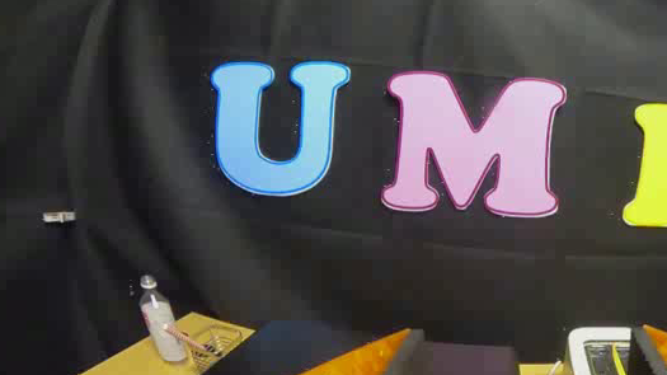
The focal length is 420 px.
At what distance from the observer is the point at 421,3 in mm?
780

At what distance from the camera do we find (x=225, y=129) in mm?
920

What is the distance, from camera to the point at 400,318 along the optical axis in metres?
0.850

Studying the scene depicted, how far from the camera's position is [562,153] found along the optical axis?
72.7 centimetres

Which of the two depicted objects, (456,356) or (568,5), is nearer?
(456,356)

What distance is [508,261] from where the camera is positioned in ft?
2.545

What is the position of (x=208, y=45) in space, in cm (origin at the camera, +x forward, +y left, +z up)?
(92.3, 33.3, 36.0)

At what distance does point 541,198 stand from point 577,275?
20.9 cm

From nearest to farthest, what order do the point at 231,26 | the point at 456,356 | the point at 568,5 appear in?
the point at 456,356 < the point at 568,5 < the point at 231,26

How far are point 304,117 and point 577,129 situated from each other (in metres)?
0.565

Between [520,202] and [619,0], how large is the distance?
0.568 meters

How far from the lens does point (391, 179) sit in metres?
0.825

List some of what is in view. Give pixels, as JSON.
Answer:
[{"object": "clear bottle", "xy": [156, 319]}, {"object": "wire basket", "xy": [210, 345]}]

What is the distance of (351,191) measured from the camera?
33.47 inches

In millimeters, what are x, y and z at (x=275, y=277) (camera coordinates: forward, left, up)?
(919, 145, -223)

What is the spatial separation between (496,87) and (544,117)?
12.1cm

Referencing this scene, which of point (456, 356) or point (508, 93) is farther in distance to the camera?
point (508, 93)

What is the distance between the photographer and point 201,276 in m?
0.977
